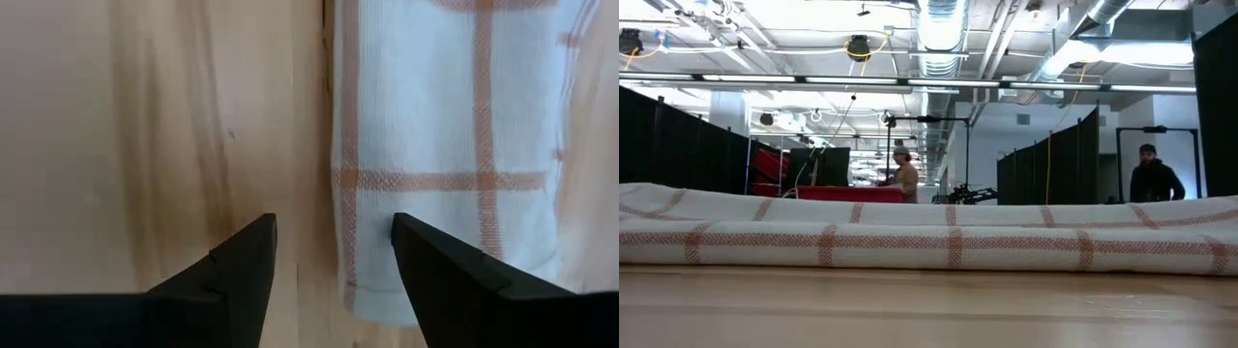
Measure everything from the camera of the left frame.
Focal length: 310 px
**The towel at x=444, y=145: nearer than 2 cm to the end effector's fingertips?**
No

